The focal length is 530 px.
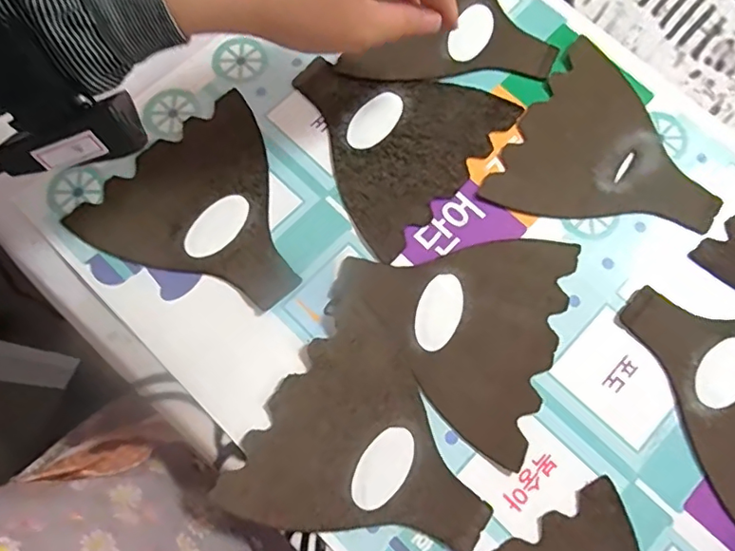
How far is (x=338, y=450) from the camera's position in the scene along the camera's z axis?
31.8 centimetres

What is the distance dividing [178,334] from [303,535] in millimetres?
144

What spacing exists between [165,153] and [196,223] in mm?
60

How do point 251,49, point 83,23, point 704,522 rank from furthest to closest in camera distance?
point 251,49 > point 704,522 > point 83,23

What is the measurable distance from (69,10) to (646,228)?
1.155 ft

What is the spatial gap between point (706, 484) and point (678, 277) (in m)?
0.13

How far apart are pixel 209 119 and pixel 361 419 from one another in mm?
236

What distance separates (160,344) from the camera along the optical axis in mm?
340

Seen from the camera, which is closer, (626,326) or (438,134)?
(626,326)

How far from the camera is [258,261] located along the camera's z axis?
0.35 meters

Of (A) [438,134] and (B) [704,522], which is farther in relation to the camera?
(A) [438,134]

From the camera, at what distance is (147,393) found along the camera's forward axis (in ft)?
1.09

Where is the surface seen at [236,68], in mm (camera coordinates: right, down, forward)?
(-97, -154, 398)

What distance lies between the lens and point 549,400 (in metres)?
0.33

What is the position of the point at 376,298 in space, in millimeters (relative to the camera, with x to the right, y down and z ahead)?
(6, 15, 340)

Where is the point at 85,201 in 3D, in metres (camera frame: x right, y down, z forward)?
(-0.193, -0.050, 0.365)

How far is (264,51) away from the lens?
404mm

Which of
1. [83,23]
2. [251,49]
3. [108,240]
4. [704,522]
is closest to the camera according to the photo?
[83,23]

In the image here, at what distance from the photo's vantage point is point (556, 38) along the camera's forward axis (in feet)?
1.32

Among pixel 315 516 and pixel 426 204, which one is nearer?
pixel 315 516

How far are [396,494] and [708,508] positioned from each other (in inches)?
7.08

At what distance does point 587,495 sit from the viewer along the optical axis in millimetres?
311

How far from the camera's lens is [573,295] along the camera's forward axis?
346 mm
